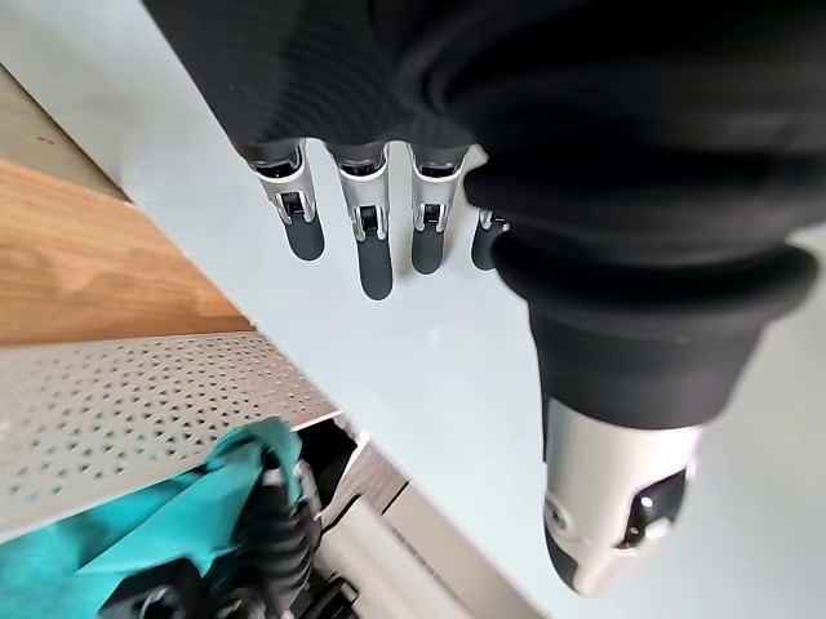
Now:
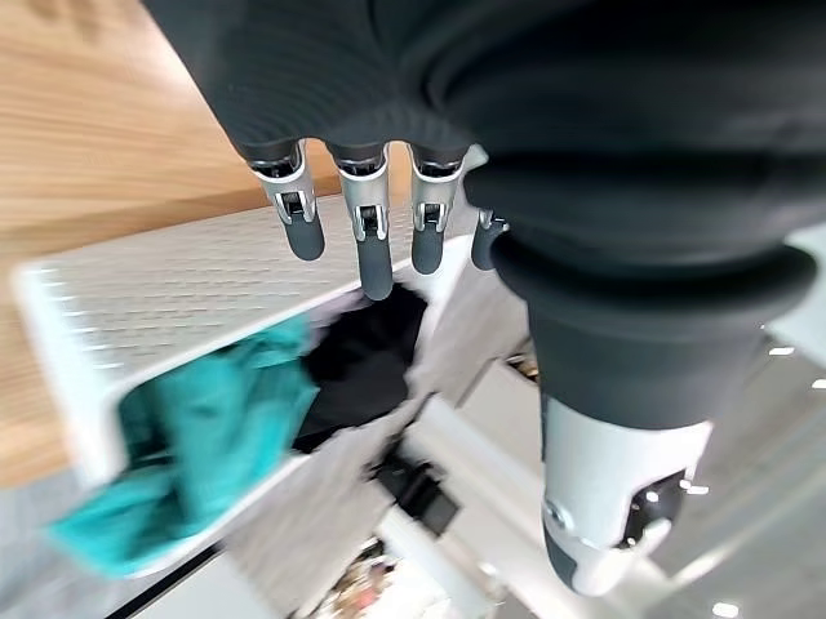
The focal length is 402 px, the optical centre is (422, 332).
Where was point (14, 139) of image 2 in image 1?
out of view
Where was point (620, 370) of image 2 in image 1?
on the gripper
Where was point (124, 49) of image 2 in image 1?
[50, 198]
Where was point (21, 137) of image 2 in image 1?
out of view
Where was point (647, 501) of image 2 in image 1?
on the gripper
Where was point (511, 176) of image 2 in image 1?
on the gripper
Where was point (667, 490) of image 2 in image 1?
on the gripper
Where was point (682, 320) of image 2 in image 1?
on the gripper
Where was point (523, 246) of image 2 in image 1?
on the gripper
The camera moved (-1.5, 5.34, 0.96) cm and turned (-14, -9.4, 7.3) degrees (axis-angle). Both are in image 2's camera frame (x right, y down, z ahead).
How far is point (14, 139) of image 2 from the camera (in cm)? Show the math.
Match in image 1: out of view, so can't triangulate
Depth by eye ≈ 21.5 cm
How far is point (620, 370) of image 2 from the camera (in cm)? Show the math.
Match in image 1: it moves with the camera, so can't triangulate
Depth by eye ≈ 6.7 cm
